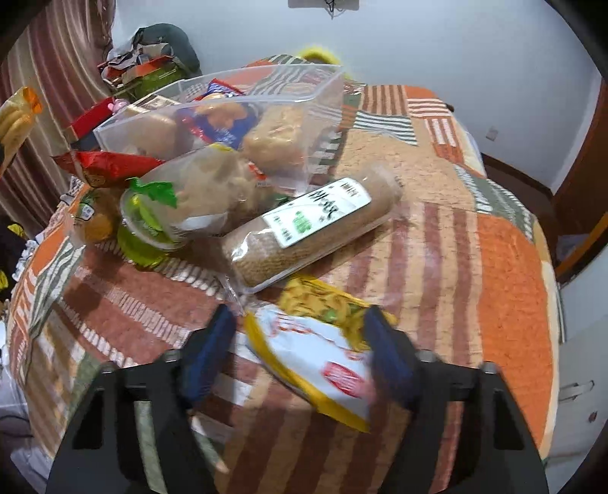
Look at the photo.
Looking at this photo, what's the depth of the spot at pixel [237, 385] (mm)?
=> 98mm.
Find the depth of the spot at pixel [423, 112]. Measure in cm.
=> 41.9cm.
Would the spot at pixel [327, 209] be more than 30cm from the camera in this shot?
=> no
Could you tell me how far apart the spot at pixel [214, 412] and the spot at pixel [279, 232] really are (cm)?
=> Looks like 9.7cm.
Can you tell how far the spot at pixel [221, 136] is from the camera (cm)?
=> Roughly 14.8cm.
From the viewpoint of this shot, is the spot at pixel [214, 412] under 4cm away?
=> no
